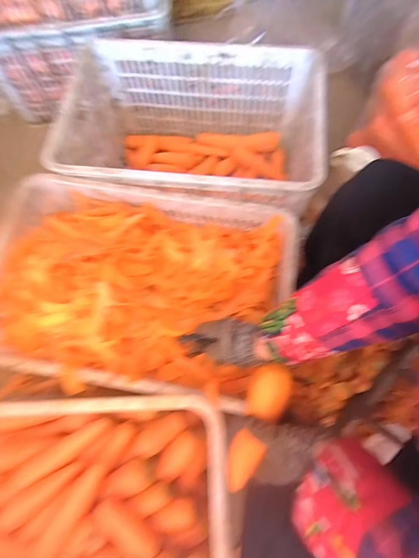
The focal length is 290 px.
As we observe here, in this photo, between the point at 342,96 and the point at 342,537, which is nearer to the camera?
the point at 342,537

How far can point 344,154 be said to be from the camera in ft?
2.097

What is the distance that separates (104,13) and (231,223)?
1.903 feet

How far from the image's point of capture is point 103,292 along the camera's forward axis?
0.459 meters

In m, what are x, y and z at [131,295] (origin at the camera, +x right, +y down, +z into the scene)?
(-0.131, 0.027, 0.492)

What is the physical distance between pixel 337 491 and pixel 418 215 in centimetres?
26.7

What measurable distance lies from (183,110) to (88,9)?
286 mm

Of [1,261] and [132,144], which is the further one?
[132,144]

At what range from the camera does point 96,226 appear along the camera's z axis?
54.6 centimetres

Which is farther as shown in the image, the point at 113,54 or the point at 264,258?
the point at 113,54

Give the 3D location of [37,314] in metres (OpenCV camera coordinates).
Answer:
(-0.275, 0.056, 0.465)

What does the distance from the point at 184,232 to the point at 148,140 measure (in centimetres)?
42.4

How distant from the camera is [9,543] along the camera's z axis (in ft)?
1.572

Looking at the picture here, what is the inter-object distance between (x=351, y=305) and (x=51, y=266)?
44.8cm

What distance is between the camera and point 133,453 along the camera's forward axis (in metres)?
0.485

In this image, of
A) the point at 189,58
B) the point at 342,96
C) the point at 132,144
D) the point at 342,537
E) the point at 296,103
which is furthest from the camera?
the point at 342,96

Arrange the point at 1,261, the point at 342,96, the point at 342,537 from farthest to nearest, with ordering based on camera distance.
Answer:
the point at 342,96, the point at 1,261, the point at 342,537

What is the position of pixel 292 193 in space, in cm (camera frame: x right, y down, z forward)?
(14.8, -15.2, 51.9)

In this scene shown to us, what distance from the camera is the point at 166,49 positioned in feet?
2.111

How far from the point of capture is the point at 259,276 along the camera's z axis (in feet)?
1.805

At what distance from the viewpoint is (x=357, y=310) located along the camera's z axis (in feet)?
0.976

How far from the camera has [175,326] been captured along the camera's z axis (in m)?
0.525

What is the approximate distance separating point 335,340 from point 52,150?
0.588 metres
